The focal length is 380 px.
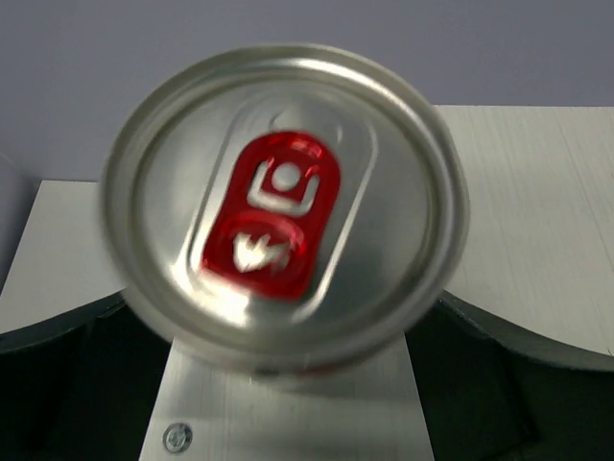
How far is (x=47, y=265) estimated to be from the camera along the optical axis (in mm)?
532

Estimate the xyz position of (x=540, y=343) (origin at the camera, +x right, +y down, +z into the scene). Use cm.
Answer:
(5.0, 2.3, 7.9)

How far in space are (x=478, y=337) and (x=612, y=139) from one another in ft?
0.724

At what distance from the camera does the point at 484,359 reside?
0.263 ft

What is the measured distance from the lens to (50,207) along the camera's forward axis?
1.861 ft

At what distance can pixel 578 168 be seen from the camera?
0.217 m

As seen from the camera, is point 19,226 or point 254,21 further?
point 19,226

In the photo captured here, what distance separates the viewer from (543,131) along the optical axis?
226mm

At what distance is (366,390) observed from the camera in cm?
16.5

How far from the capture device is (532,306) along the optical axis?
0.601ft

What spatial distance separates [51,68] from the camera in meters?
0.387

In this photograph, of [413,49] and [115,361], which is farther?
[413,49]

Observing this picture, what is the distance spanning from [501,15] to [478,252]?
0.246m

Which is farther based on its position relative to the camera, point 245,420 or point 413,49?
point 413,49

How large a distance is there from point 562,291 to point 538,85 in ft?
0.956

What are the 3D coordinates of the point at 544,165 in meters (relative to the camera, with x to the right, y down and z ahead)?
(0.139, -0.039, 0.217)

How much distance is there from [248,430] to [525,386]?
124 millimetres

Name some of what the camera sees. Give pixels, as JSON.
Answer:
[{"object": "silver can", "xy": [288, 206]}]
